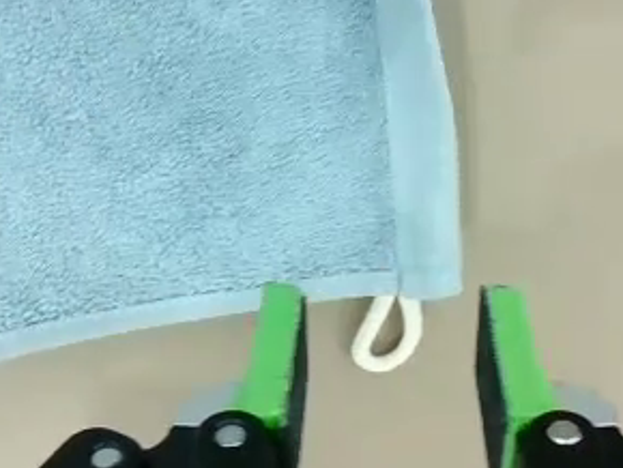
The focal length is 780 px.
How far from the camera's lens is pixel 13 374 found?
0.23m

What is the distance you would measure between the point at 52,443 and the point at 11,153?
0.10 m

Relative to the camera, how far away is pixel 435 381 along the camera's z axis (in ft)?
0.80

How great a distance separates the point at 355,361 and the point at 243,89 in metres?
0.09

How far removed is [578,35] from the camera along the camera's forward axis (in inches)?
8.02

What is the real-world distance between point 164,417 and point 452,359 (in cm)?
9.3

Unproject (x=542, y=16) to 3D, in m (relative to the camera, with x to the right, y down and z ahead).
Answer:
(0.063, -0.059, 0.201)

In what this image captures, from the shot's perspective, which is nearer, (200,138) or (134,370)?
(200,138)

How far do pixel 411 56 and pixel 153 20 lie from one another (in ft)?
0.23

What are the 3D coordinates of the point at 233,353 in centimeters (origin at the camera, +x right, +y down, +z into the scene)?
(-2.4, 3.6, 23.5)

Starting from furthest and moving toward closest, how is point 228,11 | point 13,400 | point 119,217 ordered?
point 13,400, point 119,217, point 228,11

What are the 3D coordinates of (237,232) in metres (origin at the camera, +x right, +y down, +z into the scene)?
(-0.021, 0.000, 0.219)

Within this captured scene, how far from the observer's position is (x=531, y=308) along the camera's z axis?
0.775ft

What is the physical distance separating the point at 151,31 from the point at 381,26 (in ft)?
0.20

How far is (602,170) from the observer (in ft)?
0.72

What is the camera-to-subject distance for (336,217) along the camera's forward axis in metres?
0.22

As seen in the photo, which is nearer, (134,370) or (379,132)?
(379,132)

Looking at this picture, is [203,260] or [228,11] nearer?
[228,11]

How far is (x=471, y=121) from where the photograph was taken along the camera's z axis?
212 millimetres

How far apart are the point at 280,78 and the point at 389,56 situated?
30 millimetres

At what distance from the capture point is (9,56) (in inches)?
7.71

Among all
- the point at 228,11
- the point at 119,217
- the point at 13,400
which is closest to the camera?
the point at 228,11

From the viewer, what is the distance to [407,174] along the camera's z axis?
0.21 metres
